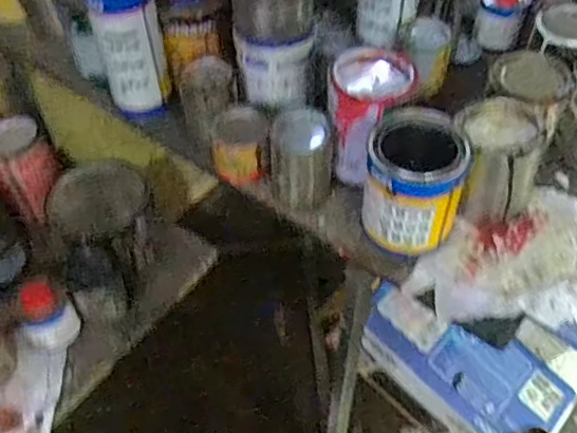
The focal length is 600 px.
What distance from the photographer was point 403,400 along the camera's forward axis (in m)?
1.269

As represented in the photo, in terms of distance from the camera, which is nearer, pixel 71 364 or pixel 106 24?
pixel 106 24

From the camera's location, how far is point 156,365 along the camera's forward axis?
57.19 inches

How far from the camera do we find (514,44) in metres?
0.901

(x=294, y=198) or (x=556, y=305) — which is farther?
(x=294, y=198)

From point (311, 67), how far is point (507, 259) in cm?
34.5

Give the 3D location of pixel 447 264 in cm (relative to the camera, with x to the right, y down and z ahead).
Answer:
(17.4, 5.3, 65.6)

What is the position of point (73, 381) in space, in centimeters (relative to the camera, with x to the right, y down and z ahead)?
(-29.5, 22.7, 82.0)

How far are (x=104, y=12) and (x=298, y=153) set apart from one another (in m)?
0.293

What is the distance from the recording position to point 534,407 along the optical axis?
1150 mm

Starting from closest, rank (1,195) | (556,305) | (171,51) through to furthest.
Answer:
(556,305) < (171,51) < (1,195)

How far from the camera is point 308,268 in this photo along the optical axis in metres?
1.542

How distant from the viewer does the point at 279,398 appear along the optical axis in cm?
147.3

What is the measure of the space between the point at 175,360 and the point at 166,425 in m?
0.150

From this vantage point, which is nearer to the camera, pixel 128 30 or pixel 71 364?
pixel 128 30

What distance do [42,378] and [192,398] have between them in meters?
0.705

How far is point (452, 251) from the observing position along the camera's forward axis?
66.8cm

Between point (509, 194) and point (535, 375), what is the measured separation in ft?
2.116

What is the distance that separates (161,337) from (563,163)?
1.044 m

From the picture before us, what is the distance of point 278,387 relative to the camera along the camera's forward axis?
57.98 inches

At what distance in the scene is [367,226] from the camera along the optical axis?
68.9 centimetres

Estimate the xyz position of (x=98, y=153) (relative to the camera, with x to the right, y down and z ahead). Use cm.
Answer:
(-43.9, -14.5, 138.4)

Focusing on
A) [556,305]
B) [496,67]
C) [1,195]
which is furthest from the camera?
[1,195]
